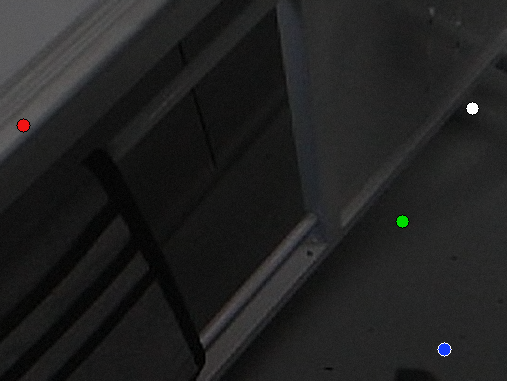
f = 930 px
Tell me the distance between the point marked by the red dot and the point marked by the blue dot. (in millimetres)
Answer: roughly 880 mm
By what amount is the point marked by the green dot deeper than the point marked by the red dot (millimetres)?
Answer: roughly 888 mm
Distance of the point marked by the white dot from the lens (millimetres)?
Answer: roughly 1276 mm
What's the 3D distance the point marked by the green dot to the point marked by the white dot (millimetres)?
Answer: roughly 197 mm
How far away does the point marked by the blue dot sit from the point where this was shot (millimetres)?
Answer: roughly 1115 mm
